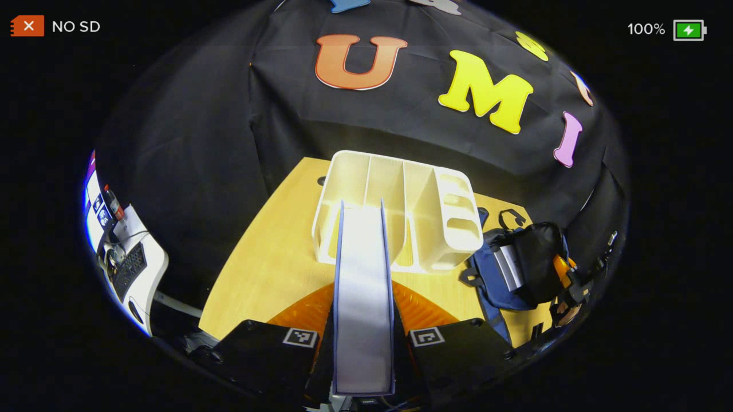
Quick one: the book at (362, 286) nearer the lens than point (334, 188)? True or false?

true

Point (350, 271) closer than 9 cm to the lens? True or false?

false

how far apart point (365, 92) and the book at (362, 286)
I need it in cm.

About 60.1 cm.

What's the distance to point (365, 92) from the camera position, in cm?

Close to 47.2 cm.

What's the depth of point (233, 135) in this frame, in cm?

Close to 49.4 cm.

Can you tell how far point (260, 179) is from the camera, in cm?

Maybe 73.1 cm.

